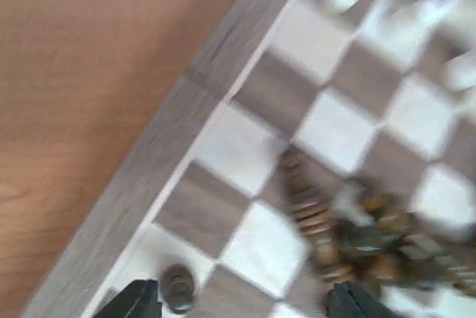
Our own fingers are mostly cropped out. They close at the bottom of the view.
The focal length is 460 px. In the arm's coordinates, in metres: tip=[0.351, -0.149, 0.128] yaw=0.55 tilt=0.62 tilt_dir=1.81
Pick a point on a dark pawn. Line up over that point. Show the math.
Dark pawn: at (177, 281)
Going straight down, the gripper lands at: (199, 264)
Offset right in the picture ≈ -0.010 m
Offset up in the picture ≈ -0.005 m
Picture right, in the arm's axes = (cos(yaw), sin(yaw)) = (cos(0.55), sin(0.55)) = (0.853, 0.523)
Picture up, in the arm's axes = (-sin(yaw), cos(yaw)) = (-0.523, 0.853)
Move = offset right * picture right + offset up * picture up = -0.010 * (0.853, 0.523) + (-0.005) * (-0.523, 0.853) = (-0.006, -0.009) m
New position = tip + move = (0.351, -0.149) + (-0.006, -0.009) = (0.345, -0.158) m
Length of the move = sqrt((-0.006)^2 + (-0.009)^2) = 0.011 m
Lined up before moving (within 0.02 m)? 0.011 < 0.02, so yes
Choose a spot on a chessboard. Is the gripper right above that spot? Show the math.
Chessboard: at (304, 75)
Going straight down, the gripper lands at: (199, 264)
Offset right in the picture ≈ 0.046 m
Offset up in the picture ≈ 0.080 m
Picture right, in the arm's axes = (cos(yaw), sin(yaw)) = (cos(0.55), sin(0.55)) = (0.853, 0.523)
Picture up, in the arm's axes = (-sin(yaw), cos(yaw)) = (-0.523, 0.853)
Move = offset right * picture right + offset up * picture up = 0.046 * (0.853, 0.523) + 0.080 * (-0.523, 0.853) = (-0.003, 0.092) m
New position = tip + move = (0.351, -0.149) + (-0.003, 0.092) = (0.348, -0.057) m
Length of the move = sqrt((-0.003)^2 + 0.092^2) = 0.092 m
Lined up (within 0.02 m)? 0.092 >= 0.02, so no
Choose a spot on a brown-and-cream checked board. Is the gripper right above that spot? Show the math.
Brown-and-cream checked board: at (371, 112)
Going straight down, the gripper lands at: (199, 264)
Offset right in the picture ≈ 0.076 m
Offset up in the picture ≈ 0.065 m
Picture right, in the arm's axes = (cos(yaw), sin(yaw)) = (cos(0.55), sin(0.55)) = (0.853, 0.523)
Picture up, in the arm's axes = (-sin(yaw), cos(yaw)) = (-0.523, 0.853)
Move = offset right * picture right + offset up * picture up = 0.076 * (0.853, 0.523) + 0.065 * (-0.523, 0.853) = (0.031, 0.095) m
New position = tip + move = (0.351, -0.149) + (0.031, 0.095) = (0.382, -0.054) m
Length of the move = sqrt(0.031^2 + 0.095^2) = 0.100 m
Lined up (within 0.02 m)? 0.100 >= 0.02, so no
